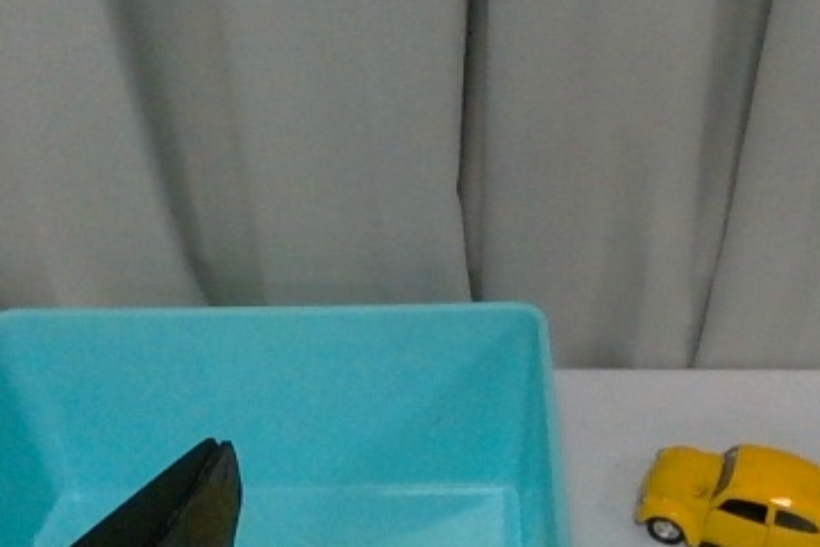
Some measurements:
**Is the yellow beetle toy at (764, 511) neither right of the centre nor in the exact middle of the photo?**
no

**If the image were cropped to keep only x < width / 2, would the part of the teal bin at (550, 445) be cut out?**
yes

